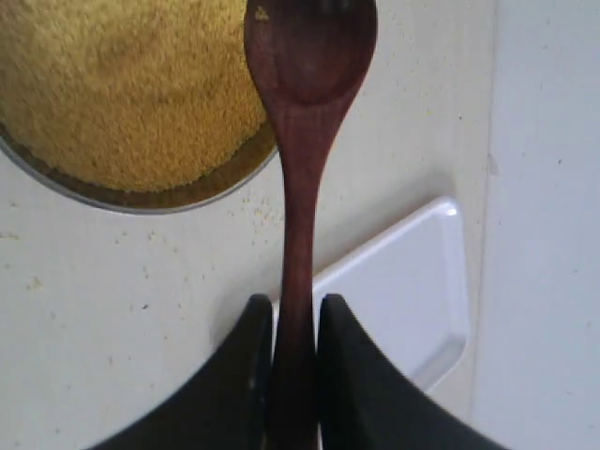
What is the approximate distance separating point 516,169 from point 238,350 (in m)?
0.421

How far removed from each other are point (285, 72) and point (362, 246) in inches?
10.83

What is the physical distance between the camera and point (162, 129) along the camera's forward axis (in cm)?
21.1

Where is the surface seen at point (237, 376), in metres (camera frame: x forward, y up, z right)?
(0.079, -0.029, -0.010)

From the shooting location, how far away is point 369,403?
7.3cm

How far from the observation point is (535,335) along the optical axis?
0.471m

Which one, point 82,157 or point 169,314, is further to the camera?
point 169,314

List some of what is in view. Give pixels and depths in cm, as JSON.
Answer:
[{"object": "wooden spoon", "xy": [300, 187], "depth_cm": 10.3}]

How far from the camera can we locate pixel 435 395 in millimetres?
500

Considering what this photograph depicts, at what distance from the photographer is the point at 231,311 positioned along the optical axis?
0.306 m

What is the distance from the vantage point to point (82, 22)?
0.183m

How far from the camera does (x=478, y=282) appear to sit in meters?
0.503

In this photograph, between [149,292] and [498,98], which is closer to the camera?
[149,292]

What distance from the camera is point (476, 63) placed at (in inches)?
16.32

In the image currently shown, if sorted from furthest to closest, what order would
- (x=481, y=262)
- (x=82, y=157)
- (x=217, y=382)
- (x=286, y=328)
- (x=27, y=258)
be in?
1. (x=481, y=262)
2. (x=27, y=258)
3. (x=82, y=157)
4. (x=286, y=328)
5. (x=217, y=382)

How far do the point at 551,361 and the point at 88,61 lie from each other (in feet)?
1.588

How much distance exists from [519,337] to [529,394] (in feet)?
0.209

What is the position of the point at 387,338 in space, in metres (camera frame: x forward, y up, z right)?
(0.420, -0.120, 0.081)
